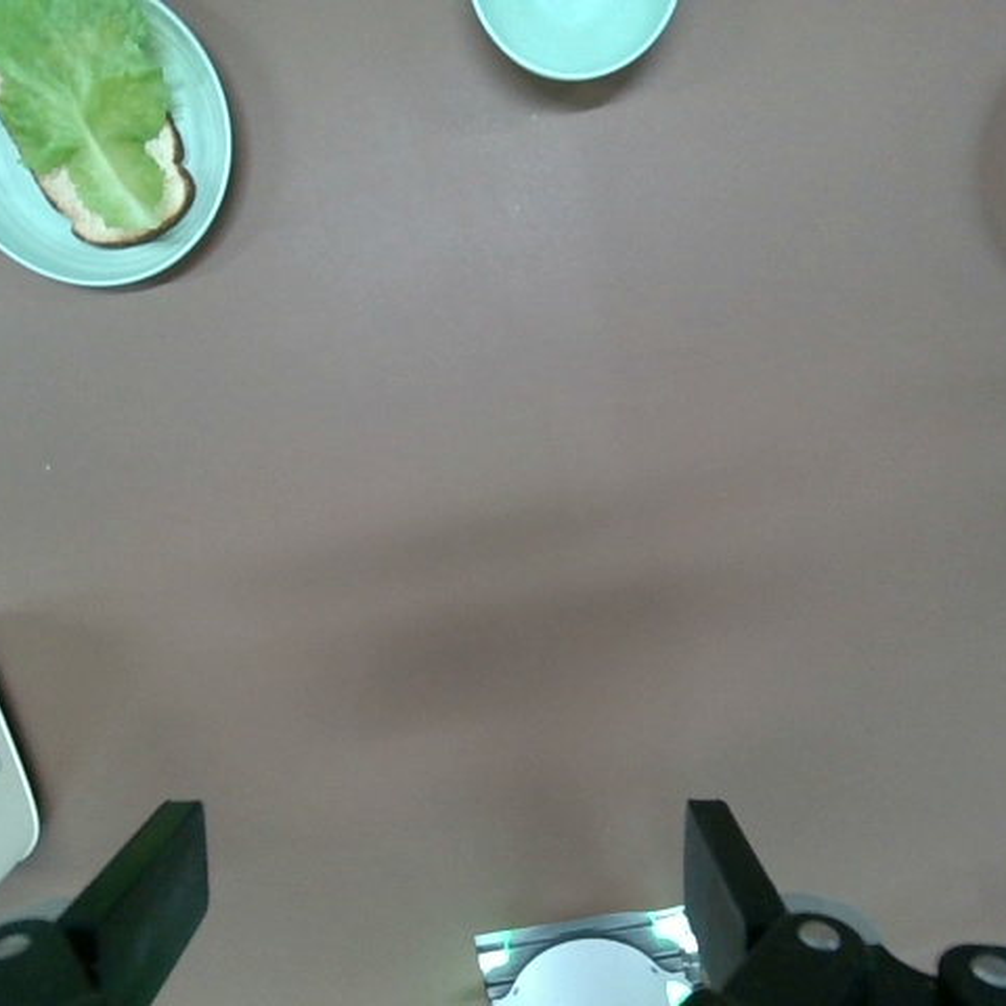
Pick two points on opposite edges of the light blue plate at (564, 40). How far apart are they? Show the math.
Physical size ~ 10.2 cm
Edges: (495, 40), (654, 40)
Size in pixels = 654 - 495 = 159 px
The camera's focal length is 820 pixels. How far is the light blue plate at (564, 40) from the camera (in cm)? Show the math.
Distance = focal length * physical size / size in pixels = 820 * 10.2 / 159 = 52.6 cm
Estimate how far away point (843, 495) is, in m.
0.62
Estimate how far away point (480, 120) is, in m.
0.56
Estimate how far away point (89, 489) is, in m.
0.62
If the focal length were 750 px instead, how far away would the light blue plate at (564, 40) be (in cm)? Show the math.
Distance = focal length * physical size / size in pixels = 750 * 10.2 / 159 = 48.1 cm
